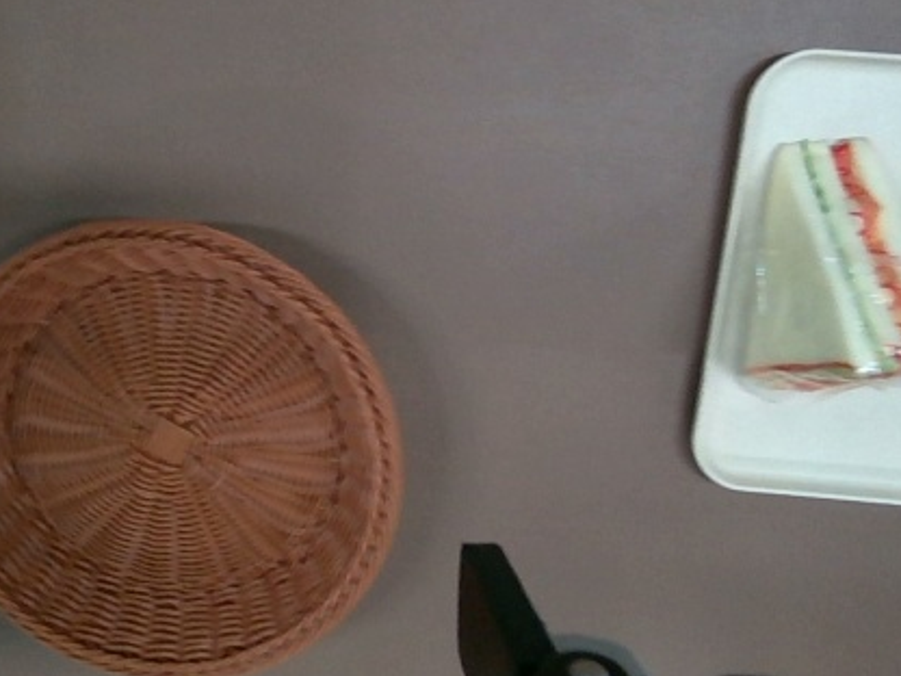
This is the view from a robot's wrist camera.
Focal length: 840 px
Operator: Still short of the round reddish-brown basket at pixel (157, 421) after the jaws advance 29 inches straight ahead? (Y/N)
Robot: N.
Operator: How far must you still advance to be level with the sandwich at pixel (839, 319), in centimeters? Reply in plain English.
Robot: Counting only the direction the gripper points, the sandwich at pixel (839, 319) is ahead of the jaw tips by 26.3 centimeters.
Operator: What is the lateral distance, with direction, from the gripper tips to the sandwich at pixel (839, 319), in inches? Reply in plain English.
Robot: The horizontal offset in the image from the tool tip to the sandwich at pixel (839, 319) is 10.8 inches right.
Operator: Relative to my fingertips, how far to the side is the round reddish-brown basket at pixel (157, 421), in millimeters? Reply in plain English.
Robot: Measured left/right from the fingertips, the round reddish-brown basket at pixel (157, 421) sits 96 millimeters left.
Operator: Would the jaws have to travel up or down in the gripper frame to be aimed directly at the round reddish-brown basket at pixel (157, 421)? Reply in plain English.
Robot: To aim directly at the round reddish-brown basket at pixel (157, 421), the end effector must shift, in its own frame, down.
